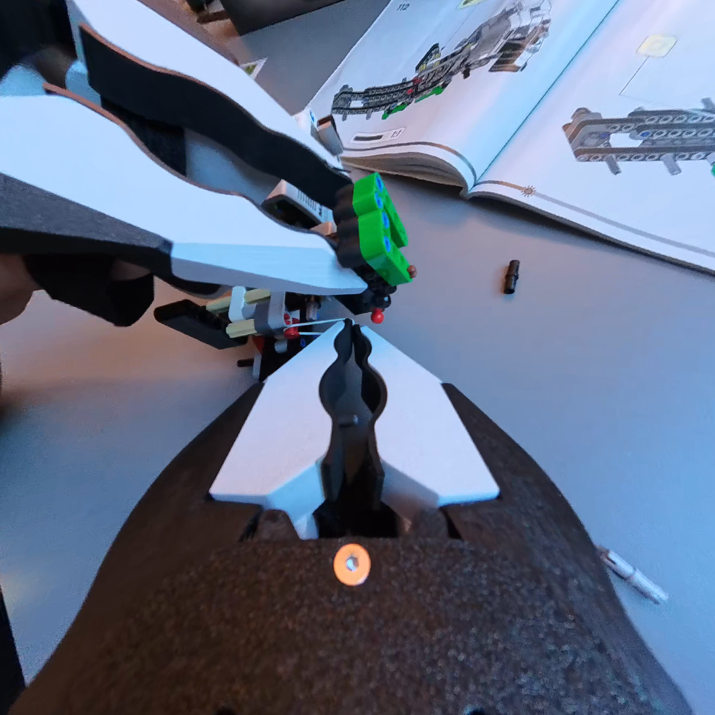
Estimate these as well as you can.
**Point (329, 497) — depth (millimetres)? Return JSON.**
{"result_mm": 75}

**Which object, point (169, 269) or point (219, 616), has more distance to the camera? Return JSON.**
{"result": "point (169, 269)"}

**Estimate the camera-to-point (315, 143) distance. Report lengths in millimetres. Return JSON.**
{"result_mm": 105}

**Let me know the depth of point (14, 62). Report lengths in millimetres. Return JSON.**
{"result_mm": 78}

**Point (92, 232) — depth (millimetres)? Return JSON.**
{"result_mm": 66}

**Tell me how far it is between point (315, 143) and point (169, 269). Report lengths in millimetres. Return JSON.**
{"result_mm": 67}

